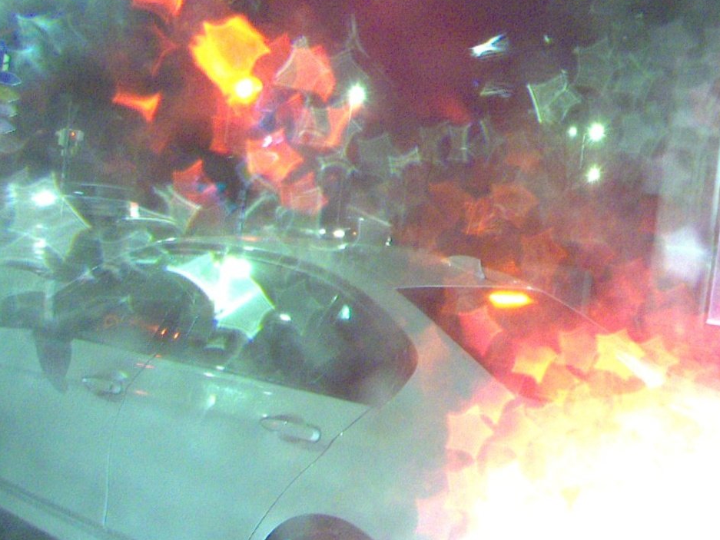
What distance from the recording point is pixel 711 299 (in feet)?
33.0

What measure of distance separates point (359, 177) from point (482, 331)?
7597 cm

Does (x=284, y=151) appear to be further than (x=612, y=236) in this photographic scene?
No

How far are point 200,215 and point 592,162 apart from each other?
102 feet

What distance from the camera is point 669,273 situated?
10.6m

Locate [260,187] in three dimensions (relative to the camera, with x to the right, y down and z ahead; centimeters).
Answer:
(-159, -131, 1299)

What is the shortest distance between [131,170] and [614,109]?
85.5 feet

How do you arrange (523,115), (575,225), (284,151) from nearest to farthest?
(284,151) → (575,225) → (523,115)

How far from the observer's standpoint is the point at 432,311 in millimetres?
2598

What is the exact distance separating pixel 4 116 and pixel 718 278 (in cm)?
2433

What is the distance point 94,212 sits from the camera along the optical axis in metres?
32.2

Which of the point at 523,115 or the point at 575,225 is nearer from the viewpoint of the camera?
the point at 575,225

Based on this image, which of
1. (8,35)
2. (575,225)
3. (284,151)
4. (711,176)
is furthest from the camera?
(8,35)

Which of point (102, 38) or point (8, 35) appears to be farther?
point (102, 38)

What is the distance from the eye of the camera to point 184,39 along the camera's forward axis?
2854 inches

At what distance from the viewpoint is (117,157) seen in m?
53.4

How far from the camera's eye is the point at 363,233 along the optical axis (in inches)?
1684

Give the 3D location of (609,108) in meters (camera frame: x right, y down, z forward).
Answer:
(11.64, -7.28, 33.96)

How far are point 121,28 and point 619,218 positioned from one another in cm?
5147

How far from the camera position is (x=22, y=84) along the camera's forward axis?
27.5 meters

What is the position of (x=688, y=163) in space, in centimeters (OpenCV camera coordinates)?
(480, -150, 1047)

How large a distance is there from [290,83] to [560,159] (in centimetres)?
3272

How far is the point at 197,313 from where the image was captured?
4204mm
